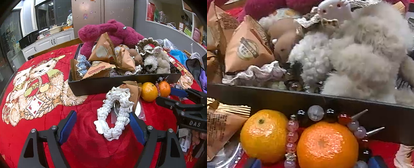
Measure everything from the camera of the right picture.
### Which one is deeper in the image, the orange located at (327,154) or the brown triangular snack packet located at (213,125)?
Probably the brown triangular snack packet.

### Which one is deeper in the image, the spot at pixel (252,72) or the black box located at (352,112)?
Probably the spot at pixel (252,72).

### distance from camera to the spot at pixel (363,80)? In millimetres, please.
Roughly 105 millimetres.

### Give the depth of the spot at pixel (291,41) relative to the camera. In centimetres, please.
Roughly 15.1 centimetres from the viewpoint.

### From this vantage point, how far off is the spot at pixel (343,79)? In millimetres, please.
It's about 108 millimetres away.

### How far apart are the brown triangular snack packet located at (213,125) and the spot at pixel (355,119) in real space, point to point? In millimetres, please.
Looks like 103 millimetres.

